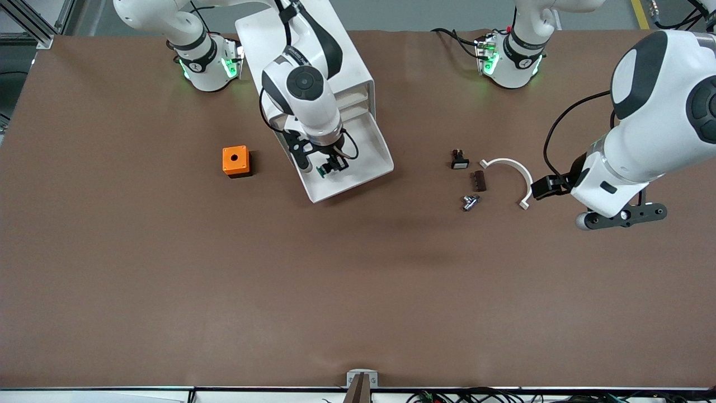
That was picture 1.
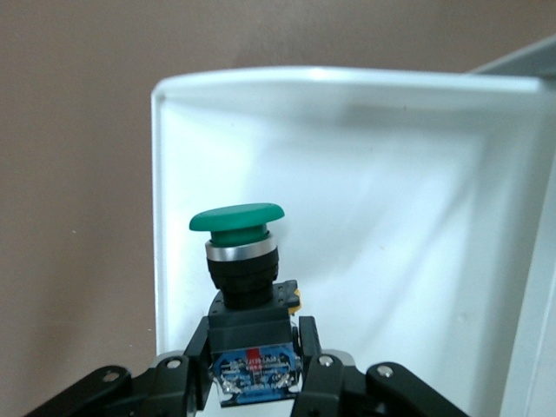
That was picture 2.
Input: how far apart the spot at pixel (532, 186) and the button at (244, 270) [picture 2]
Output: 200mm
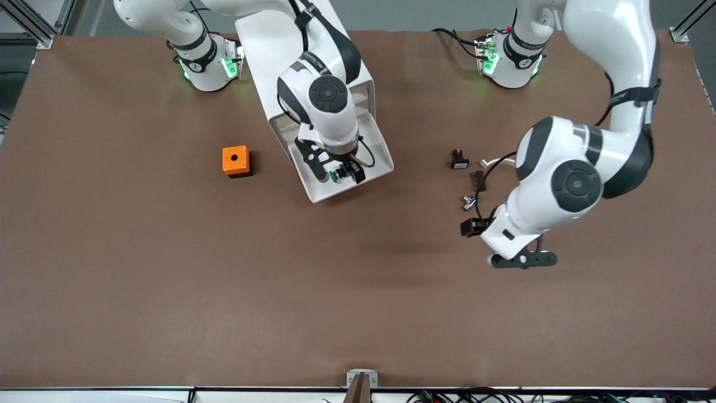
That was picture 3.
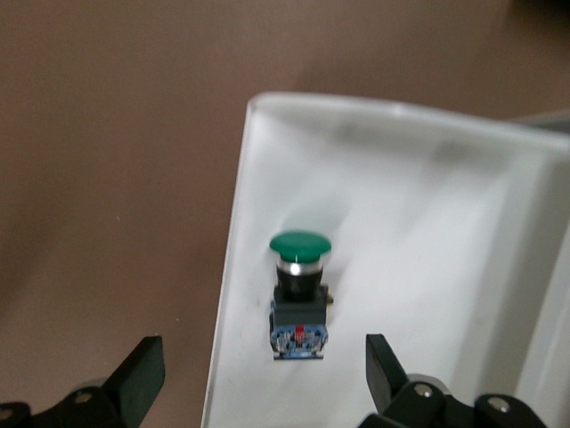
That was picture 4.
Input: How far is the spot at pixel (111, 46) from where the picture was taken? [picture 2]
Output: 257mm
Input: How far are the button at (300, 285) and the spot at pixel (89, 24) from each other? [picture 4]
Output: 264mm
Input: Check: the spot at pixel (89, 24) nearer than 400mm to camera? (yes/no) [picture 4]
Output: yes
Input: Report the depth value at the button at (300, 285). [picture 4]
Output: 228mm
